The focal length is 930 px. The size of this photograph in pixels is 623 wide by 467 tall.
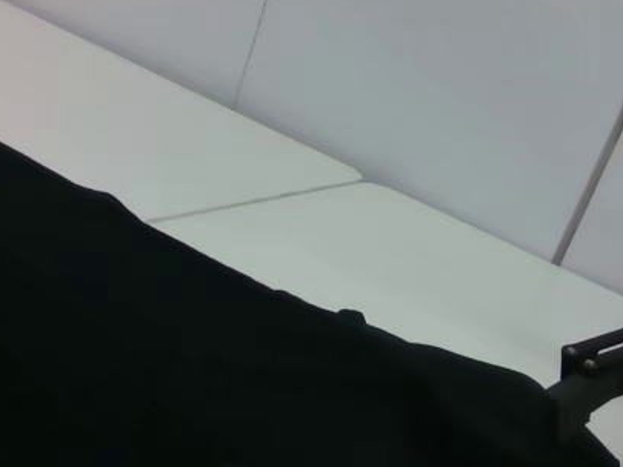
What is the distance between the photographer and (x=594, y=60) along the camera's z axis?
854mm

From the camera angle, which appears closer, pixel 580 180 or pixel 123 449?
pixel 123 449

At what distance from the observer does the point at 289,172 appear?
872mm

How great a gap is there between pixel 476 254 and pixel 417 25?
24.8 cm

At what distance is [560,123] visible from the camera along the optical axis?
87.4cm

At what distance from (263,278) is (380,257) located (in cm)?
14.9

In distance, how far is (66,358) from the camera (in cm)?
43.2

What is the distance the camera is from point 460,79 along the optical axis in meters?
0.915

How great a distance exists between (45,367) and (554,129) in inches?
23.40

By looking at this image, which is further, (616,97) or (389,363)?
(616,97)

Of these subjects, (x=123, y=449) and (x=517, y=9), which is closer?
(x=123, y=449)

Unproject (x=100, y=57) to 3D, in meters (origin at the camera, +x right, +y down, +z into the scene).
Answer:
(-0.234, -0.196, 1.042)

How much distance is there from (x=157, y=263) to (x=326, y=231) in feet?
0.707

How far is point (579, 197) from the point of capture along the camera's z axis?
87.7cm

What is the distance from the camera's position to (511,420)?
20.28 inches

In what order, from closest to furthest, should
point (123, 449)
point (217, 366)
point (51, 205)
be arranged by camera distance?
point (123, 449) < point (217, 366) < point (51, 205)

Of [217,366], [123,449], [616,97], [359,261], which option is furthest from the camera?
[616,97]

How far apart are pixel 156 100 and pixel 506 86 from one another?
1.142ft

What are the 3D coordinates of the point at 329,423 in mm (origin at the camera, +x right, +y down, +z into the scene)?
(9, 92, 455)

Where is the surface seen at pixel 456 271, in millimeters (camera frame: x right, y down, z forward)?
(118, 31, 768)

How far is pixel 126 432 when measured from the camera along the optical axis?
1.296ft

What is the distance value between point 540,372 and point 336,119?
44.5 cm

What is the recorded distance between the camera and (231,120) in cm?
98.5
